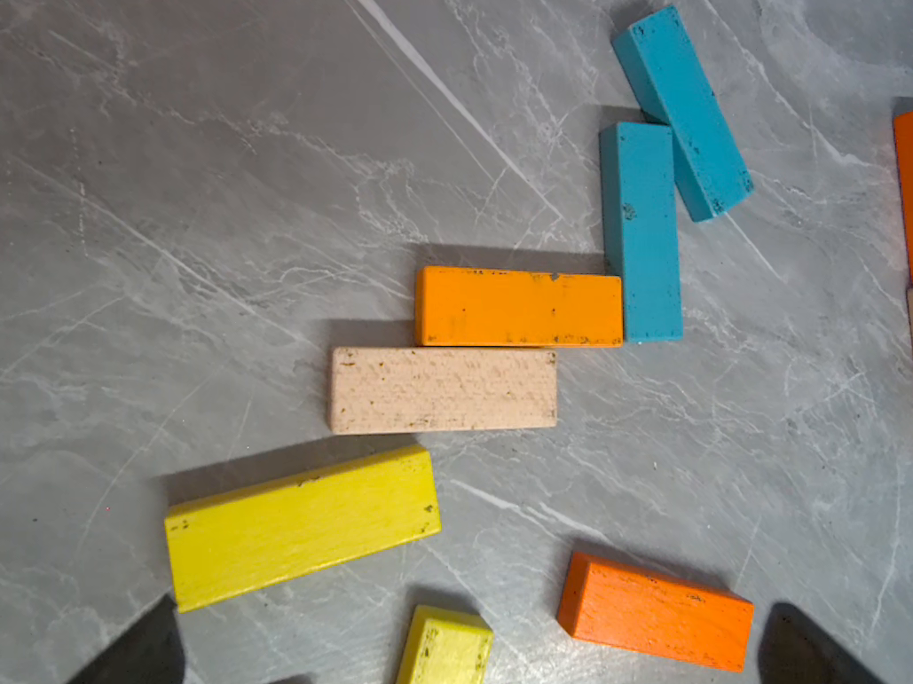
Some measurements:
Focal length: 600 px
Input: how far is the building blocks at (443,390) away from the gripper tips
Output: Around 0.129 m.
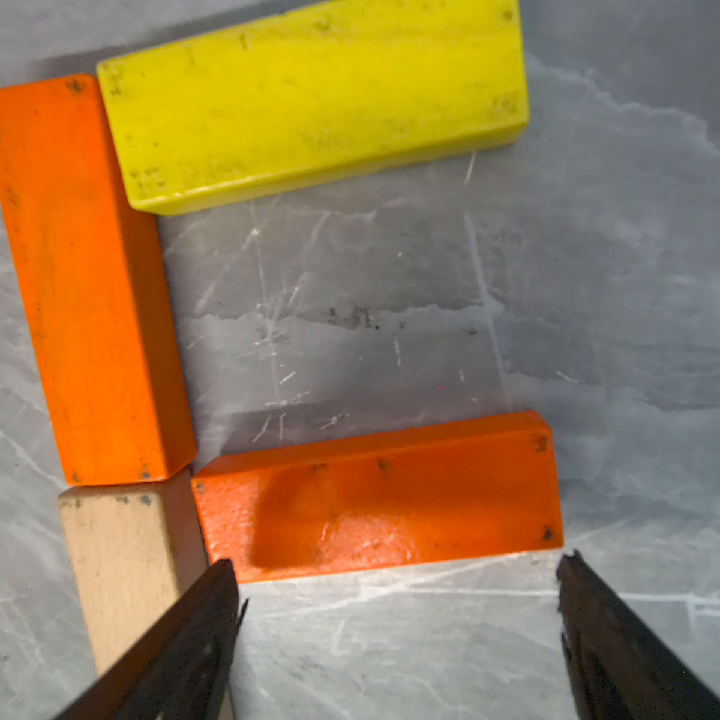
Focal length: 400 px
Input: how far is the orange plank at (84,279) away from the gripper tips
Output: Around 0.101 m.
